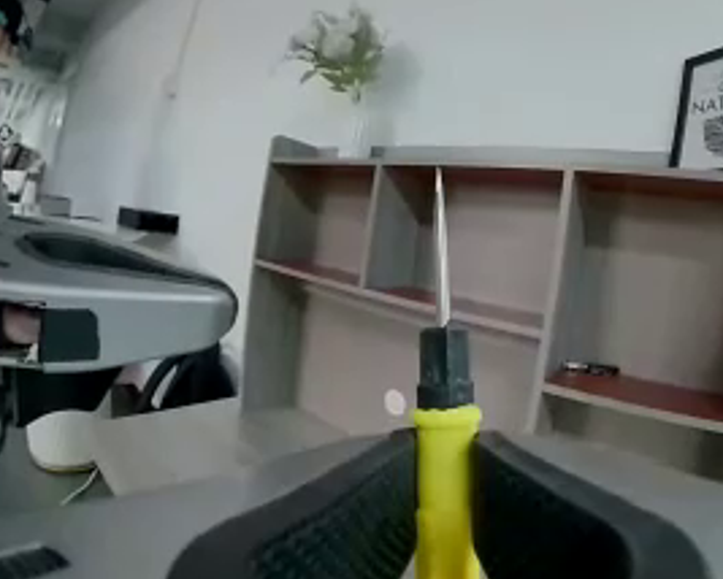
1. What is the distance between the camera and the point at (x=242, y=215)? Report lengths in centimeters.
117.0
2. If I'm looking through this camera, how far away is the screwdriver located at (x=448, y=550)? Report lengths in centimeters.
11.0
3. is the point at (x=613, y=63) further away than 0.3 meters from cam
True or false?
true
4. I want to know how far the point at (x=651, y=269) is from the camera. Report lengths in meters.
0.496
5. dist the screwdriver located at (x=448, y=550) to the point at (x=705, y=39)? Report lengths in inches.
28.6
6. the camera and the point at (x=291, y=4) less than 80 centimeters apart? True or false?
false
